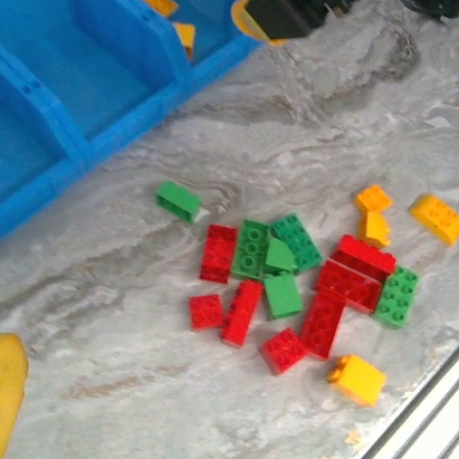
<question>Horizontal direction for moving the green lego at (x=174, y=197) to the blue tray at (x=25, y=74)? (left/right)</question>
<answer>left</answer>
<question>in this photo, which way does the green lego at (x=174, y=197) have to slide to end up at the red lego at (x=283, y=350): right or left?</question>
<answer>right</answer>
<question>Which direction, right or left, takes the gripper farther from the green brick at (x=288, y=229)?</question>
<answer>left</answer>
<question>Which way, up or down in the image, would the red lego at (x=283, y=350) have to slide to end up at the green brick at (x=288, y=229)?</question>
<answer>up</answer>
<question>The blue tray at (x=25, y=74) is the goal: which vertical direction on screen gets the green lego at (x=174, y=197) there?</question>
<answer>up</answer>
